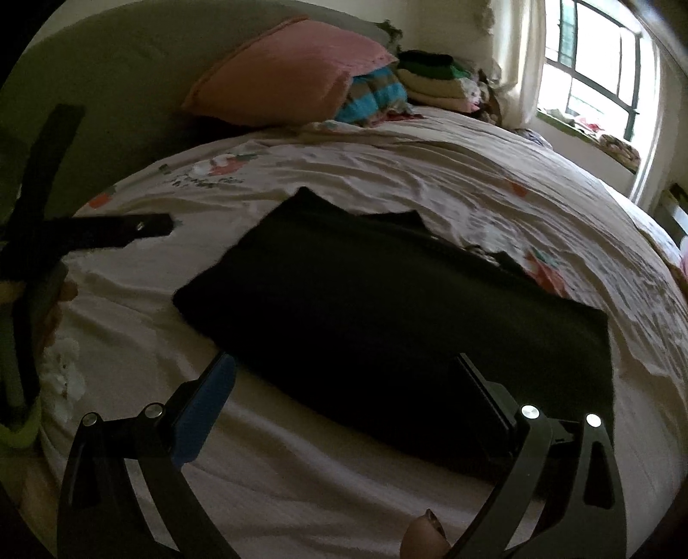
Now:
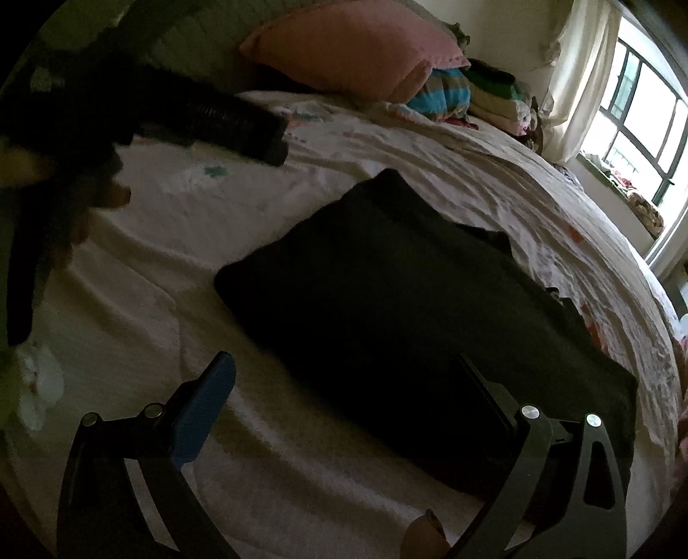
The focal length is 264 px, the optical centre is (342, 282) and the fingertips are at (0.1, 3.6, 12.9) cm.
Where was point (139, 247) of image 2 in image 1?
[121, 289]
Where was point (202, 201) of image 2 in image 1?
[159, 248]
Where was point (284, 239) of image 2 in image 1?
[220, 263]
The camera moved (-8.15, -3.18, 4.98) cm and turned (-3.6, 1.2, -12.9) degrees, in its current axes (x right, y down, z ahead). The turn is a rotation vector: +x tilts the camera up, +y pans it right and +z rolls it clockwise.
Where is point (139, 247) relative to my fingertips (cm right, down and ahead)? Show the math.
Same point in image 1: (121, 289)
Lens distortion: too large to triangulate
Depth by eye ≈ 15.1 cm
Right of the camera ≈ -15.0 cm
Down from the camera ≈ -2.6 cm
From the fingertips = (right, down, depth) - fingertips = (-15.0, -2.6, 15.1) - (0.1, 3.6, 12.9) = (-15.1, -6.2, 2.2) cm
Between the fingers? no
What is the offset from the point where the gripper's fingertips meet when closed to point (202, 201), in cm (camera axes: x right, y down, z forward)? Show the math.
Same point in image 1: (159, 248)
Lens distortion: too large to triangulate
Depth by eye ≈ 21.1 cm
Right of the camera ≈ -13.0 cm
Down from the camera ≈ -7.4 cm
From the fingertips = (right, down, depth) - fingertips = (-13.0, -7.4, 21.1) - (0.1, 3.6, 12.9) = (-13.1, -11.0, 8.2) cm
Between the fingers? no
